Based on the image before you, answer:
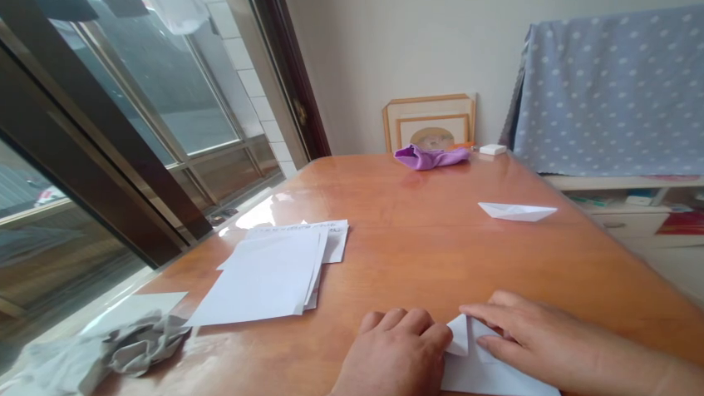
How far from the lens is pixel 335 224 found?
57.0cm

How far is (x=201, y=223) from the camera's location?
761 millimetres

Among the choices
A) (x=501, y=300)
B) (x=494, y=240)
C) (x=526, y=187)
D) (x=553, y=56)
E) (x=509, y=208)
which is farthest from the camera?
(x=553, y=56)

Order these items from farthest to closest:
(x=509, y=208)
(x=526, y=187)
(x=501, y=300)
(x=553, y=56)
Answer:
(x=553, y=56)
(x=526, y=187)
(x=509, y=208)
(x=501, y=300)

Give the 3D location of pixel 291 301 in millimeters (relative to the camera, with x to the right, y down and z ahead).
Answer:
(-79, 186, 354)

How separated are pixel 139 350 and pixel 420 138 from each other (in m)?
1.462

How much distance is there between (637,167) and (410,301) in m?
1.585

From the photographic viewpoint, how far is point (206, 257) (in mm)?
562

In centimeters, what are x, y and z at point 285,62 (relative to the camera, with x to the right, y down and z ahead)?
(-25.2, -71.4, 121.8)

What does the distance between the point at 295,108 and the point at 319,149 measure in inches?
10.26

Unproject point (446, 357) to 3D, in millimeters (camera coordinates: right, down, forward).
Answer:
(94, 213, 235)

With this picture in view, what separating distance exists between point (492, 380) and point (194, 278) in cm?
50.2

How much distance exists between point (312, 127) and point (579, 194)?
4.850 feet

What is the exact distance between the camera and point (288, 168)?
5.094 feet

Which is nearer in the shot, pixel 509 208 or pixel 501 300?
pixel 501 300

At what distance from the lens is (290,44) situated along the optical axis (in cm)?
120.8

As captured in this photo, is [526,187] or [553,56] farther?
[553,56]

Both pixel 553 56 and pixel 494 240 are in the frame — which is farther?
pixel 553 56

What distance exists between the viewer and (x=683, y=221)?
113.6 cm

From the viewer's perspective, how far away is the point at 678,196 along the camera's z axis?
121.5 cm

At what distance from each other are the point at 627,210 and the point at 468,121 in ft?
3.295

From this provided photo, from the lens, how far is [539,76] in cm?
101.6

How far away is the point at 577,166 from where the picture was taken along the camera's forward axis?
118.2cm
